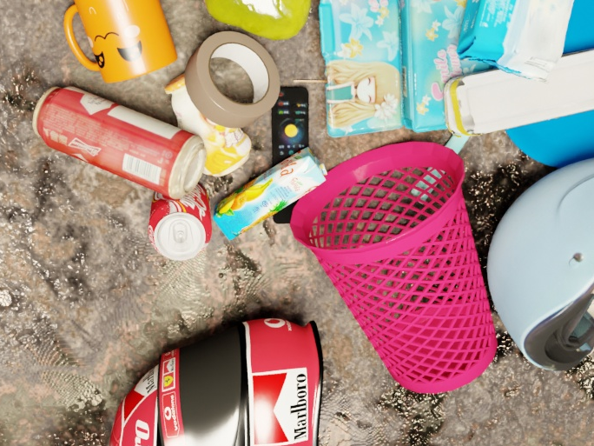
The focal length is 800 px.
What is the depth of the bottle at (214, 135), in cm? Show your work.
Edge pixels: (180, 74), (234, 171)
True span parallel to the image plane: about 11.5 cm
Apparent span = sqrt((234 - 180)^2 + (171 - 74)^2) = 111 px
Depth = focal length * true span / apparent span = 800 * 11.5 / 111 = 82.9 cm
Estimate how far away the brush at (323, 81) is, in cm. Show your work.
Edge pixels: (292, 80), (398, 90)
True span parallel to the image plane: about 11.4 cm
Apparent span = sqrt((398 - 292)^2 + (90 - 80)^2) = 106 px
Depth = focal length * true span / apparent span = 800 * 11.4 / 106 = 86.0 cm
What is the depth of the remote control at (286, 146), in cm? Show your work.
Edge pixels: (289, 85), (289, 223)
True span parallel to the image plane: about 15.0 cm
Apparent span = 223 - 85 = 138 px
Depth = focal length * true span / apparent span = 800 * 15.0 / 138 = 87.0 cm
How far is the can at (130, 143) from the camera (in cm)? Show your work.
Edge pixels: (36, 104), (202, 175)
True span parallel to the image plane: about 18.0 cm
Apparent span = sqrt((202 - 36)^2 + (175 - 104)^2) = 181 px
Depth = focal length * true span / apparent span = 800 * 18.0 / 181 = 79.6 cm
